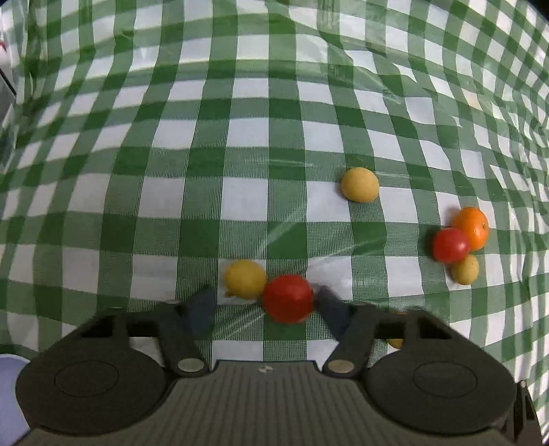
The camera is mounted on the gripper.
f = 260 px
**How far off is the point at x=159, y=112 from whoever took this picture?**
around 20 centimeters

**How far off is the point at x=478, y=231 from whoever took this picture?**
around 16 centimeters

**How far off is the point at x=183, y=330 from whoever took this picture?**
around 8 centimeters

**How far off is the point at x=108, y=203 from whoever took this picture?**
around 16 centimeters

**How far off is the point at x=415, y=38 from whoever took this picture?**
around 22 centimeters

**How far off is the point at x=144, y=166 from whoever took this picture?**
around 18 centimeters

